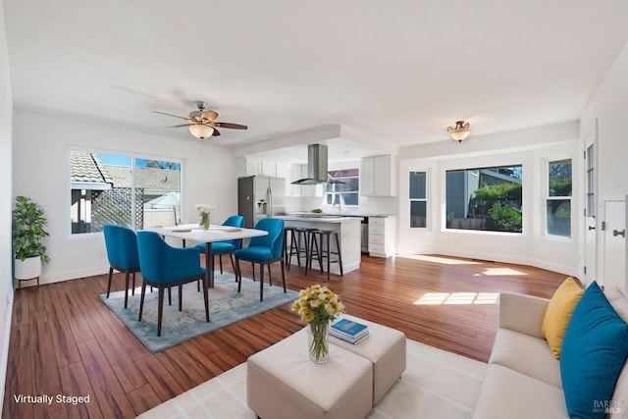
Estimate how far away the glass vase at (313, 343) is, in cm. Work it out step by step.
Opposite edges: (317, 326), (318, 363)
Real size ≈ 20.0 cm
Size in pixels = √((318 - 317)² + (363 - 326)²) = 37 px
Focal length ≈ 280 px
Distance from the camera = focal length × real size / size in pixels = 280 × 20.0 / 37 = 151.4 cm
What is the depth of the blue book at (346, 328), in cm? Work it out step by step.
Opposite edges: (334, 322), (365, 330)
Real size ≈ 20.6 cm
Size in pixels = √((365 - 334)² + (330 - 322)²) = 32 px
Distance from the camera = focal length × real size / size in pixels = 280 × 20.6 / 32 = 180.2 cm
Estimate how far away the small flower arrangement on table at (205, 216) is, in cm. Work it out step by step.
Opposite edges: (204, 204), (204, 229)
Real size ≈ 35.4 cm
Size in pixels = 229 - 204 = 25 px
Distance from the camera = focal length × real size / size in pixels = 280 × 35.4 / 25 = 396.5 cm
